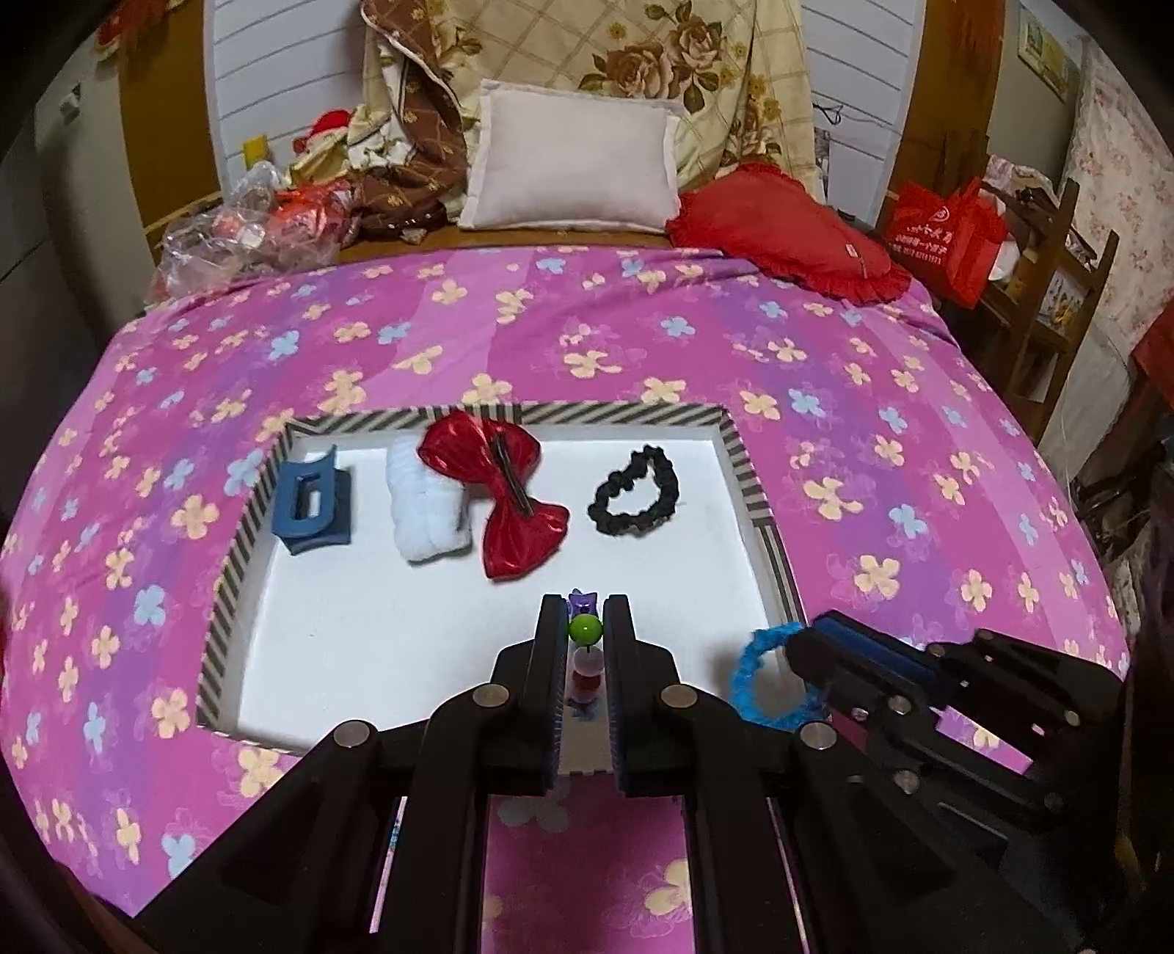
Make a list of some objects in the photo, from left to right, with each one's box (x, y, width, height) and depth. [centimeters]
1. white tray: [200, 406, 596, 345], 22.0 cm
2. blue plastic hair claw: [272, 447, 79, 109], 27.6 cm
3. red bow hair clip: [418, 411, 151, 168], 25.2 cm
4. white pillow: [459, 80, 221, 152], 65.7 cm
5. black scrunchie: [587, 445, 92, 91], 29.6 cm
6. red cushion: [666, 162, 245, 143], 59.7 cm

